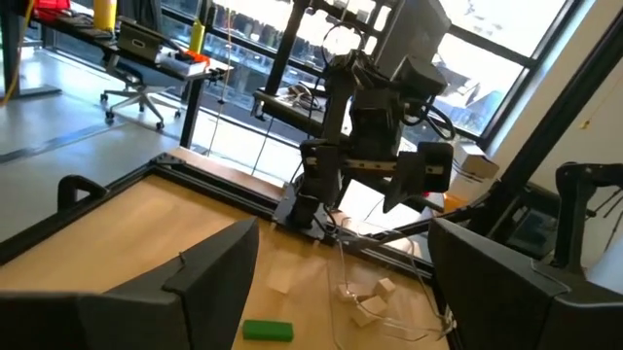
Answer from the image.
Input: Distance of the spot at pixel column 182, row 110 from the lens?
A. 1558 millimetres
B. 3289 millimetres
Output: B
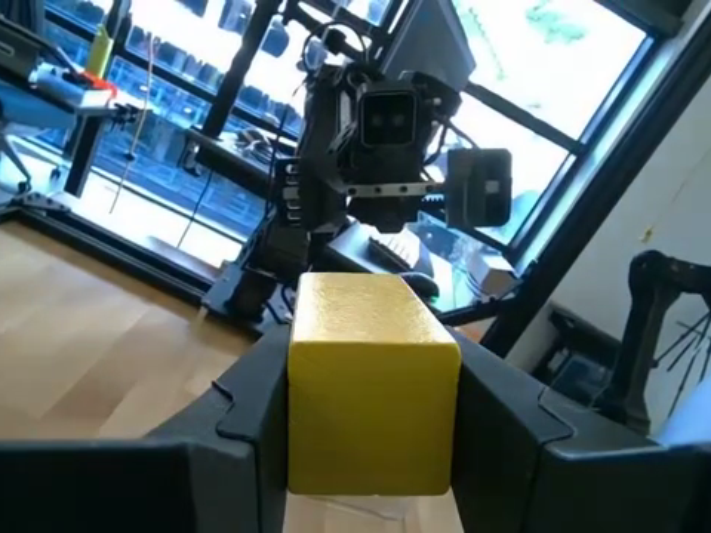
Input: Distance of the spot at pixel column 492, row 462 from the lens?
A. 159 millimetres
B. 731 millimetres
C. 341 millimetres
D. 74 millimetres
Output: D
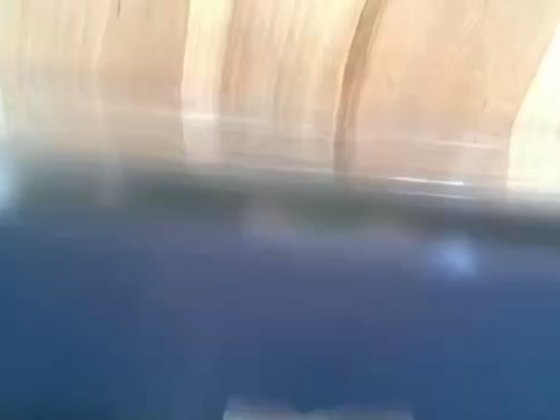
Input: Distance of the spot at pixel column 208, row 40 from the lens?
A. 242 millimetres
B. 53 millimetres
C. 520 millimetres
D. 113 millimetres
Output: D
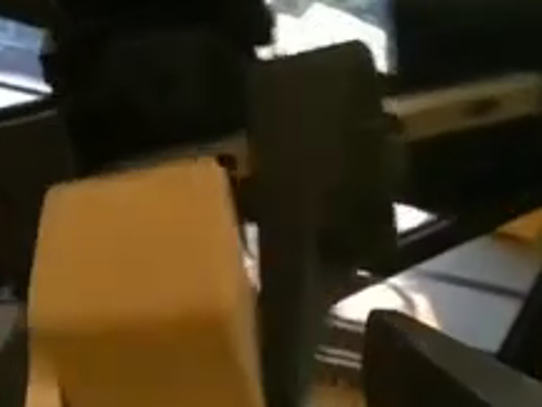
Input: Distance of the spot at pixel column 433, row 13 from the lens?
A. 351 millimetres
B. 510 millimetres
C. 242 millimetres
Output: C
